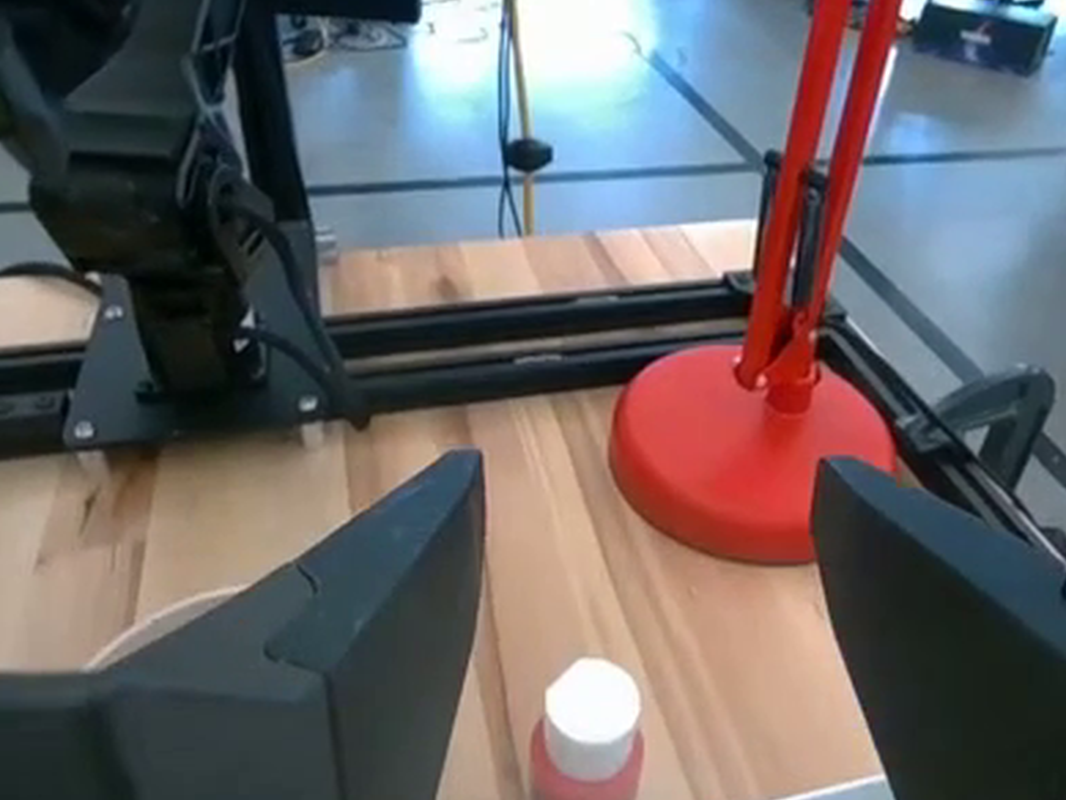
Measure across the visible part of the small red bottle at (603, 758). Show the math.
Actual span: about 3.2 cm
Endpoints: (533, 758), (642, 758)
Apparent span = 642 - 533 = 109 px
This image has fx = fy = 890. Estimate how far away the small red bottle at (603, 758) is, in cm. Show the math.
Depth = focal length * actual span / apparent span = 890 * 3.2 / 109 = 26.1 cm
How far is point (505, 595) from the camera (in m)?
0.397
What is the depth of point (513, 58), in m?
1.075
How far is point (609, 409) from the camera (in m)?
0.507
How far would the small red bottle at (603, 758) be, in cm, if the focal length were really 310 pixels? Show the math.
Depth = focal length * actual span / apparent span = 310 * 3.2 / 109 = 9.1 cm
